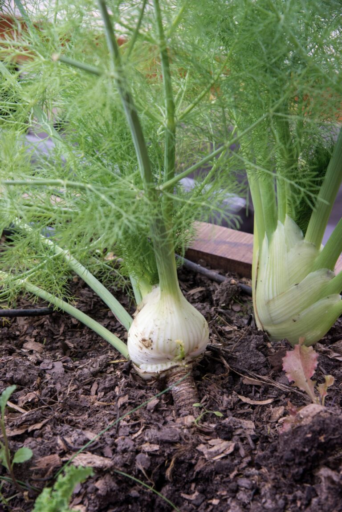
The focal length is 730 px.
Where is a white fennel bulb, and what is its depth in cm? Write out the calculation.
Location: (165, 334)
Edge pixels: (137, 371), (189, 303)
Size in the image = sqrt((189 - 137)^2 + (371 - 303)^2) = 86 px
Physical size ≈ 8.7 cm
Distance from the camera = focal length * physical size / size in the image = 730 * 8.7 / 86 = 73.8 cm
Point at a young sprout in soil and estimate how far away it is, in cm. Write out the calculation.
Location: (205, 412)
Edge pixels: (192, 406), (221, 413)
Size in the image = sqrt((221 - 192)^2 + (413 - 406)^2) = 30 px
Physical size ≈ 2.9 cm
Distance from the camera = focal length * physical size / size in the image = 730 * 2.9 / 30 = 70.6 cm
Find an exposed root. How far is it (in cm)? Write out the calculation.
Location: (183, 389)
Edge pixels: (177, 366), (189, 413)
Size in the image = sqrt((189 - 177)^2 + (413 - 366)^2) = 49 px
Physical size ≈ 5.0 cm
Distance from the camera = focal length * physical size / size in the image = 730 * 5.0 / 49 = 74.5 cm
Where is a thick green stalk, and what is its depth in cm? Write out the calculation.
Location: (268, 202)
Edge pixels: (265, 173), (270, 241)
Size in the image = sqrt((270 - 265)^2 + (241 - 173)^2) = 68 px
Physical size ≈ 7.6 cm
Distance from the camera = focal length * physical size / size in the image = 730 * 7.6 / 68 = 81.6 cm
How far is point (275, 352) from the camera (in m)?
0.785
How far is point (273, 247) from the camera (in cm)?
81.5
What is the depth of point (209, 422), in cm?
70.9
